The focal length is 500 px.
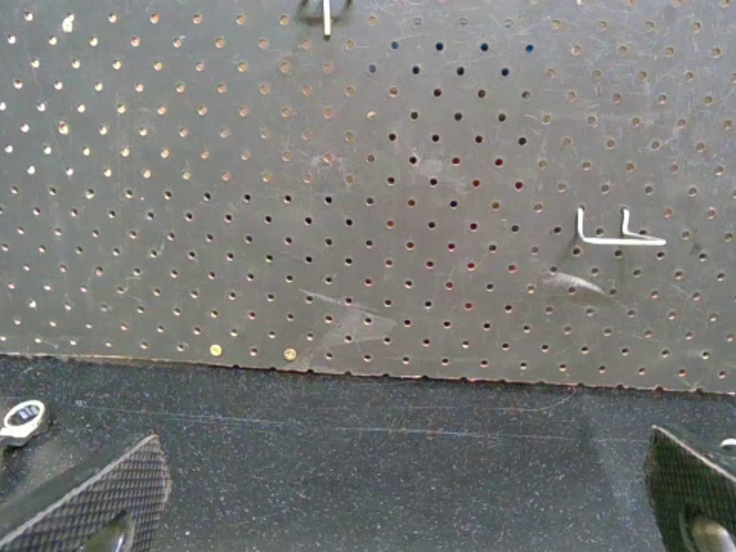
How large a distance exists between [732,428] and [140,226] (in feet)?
1.298

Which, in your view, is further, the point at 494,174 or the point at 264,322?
the point at 264,322

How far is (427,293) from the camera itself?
324mm

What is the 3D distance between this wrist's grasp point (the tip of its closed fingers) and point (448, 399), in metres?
0.234

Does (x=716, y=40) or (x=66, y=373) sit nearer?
(x=716, y=40)

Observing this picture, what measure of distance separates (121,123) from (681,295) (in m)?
0.368

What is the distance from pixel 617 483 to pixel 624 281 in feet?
0.399

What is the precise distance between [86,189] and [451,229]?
0.776 feet

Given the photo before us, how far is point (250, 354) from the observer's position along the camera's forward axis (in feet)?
1.145

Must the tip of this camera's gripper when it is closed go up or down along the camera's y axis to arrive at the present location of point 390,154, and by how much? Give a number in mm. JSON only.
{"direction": "up", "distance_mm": 110}

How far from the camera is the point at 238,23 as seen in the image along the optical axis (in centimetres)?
29.2

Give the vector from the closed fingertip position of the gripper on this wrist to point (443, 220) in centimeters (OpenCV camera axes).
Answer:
(4.3, -7.1, 21.3)

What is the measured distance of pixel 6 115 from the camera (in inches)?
12.68

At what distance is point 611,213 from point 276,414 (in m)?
0.241

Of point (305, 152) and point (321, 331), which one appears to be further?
point (321, 331)

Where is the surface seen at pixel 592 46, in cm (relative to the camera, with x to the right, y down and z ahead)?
(12.7, -13.0, 27.3)

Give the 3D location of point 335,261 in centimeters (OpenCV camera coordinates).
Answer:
(-2.1, -0.9, 32.4)

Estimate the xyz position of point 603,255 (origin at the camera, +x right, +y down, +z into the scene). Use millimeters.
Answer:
(148, -13, 303)

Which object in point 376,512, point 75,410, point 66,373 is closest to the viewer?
point 376,512

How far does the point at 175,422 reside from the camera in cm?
30.9

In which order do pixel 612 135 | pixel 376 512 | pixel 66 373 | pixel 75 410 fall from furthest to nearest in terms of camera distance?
1. pixel 66 373
2. pixel 75 410
3. pixel 612 135
4. pixel 376 512

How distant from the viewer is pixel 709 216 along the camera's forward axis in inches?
11.40

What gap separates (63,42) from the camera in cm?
30.6

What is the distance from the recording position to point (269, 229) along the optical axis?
12.72 inches

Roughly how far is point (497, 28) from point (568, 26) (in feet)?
0.129

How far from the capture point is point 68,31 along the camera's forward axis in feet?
0.997

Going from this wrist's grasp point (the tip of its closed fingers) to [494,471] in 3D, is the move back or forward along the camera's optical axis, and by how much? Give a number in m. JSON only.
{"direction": "forward", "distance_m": 0.176}
